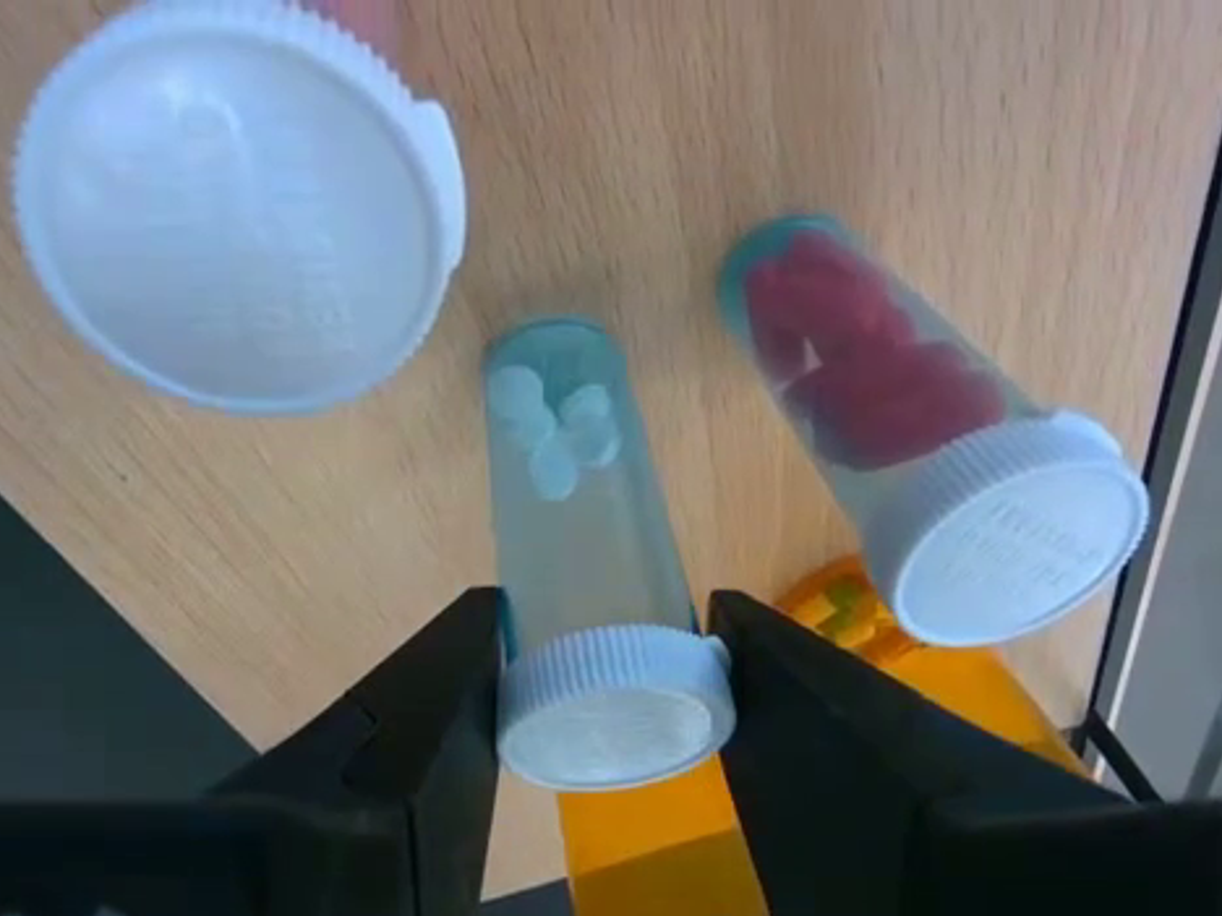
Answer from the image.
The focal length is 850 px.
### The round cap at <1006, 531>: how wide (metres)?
0.025 m.

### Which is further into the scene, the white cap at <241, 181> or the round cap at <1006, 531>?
The round cap.

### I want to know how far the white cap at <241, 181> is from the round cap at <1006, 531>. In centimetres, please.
7.3 cm.

